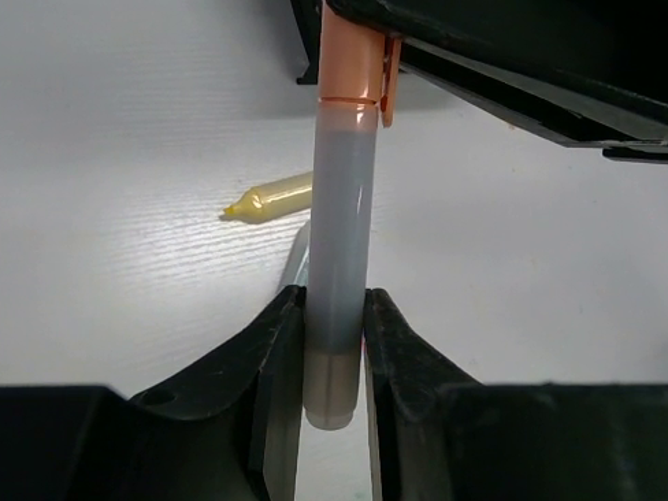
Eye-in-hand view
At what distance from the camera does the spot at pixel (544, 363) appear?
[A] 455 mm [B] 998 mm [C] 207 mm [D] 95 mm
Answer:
[A]
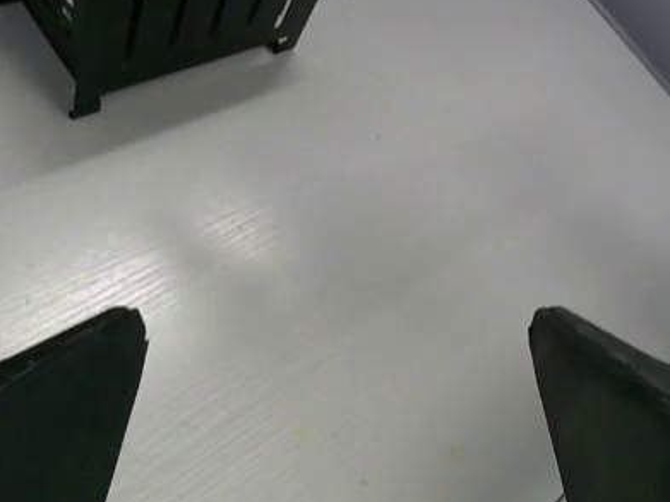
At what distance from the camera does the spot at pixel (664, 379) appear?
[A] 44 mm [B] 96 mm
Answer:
[B]
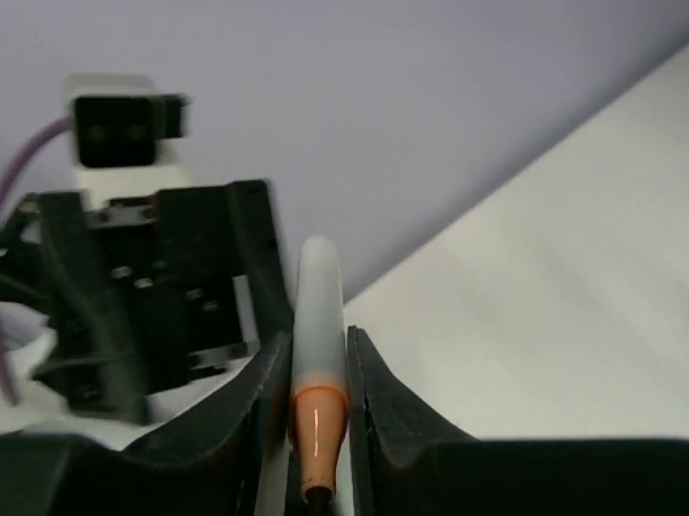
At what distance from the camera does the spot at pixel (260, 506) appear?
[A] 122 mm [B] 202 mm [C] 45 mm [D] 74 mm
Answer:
[D]
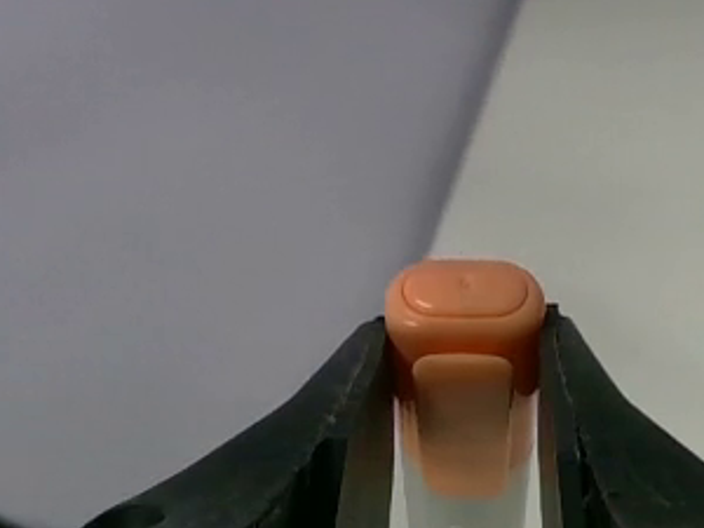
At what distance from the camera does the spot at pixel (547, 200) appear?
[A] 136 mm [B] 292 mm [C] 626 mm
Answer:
[C]
